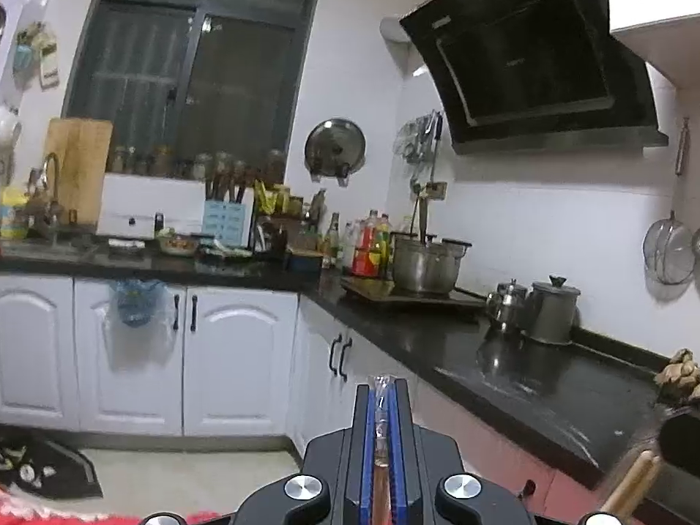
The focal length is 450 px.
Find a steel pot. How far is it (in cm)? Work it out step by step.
Position in the image: (425, 268)
Opposite edges: (393, 263), (459, 268)
Apparent size = sqrt((459 - 393)^2 + (268 - 263)^2) = 66 px
Physical size ≈ 20.7 cm
Depth = focal length * physical size / apparent size = 450 * 20.7 / 66 = 141.1 cm
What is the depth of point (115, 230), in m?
1.781
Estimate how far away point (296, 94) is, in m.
2.020
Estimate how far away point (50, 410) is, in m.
1.311
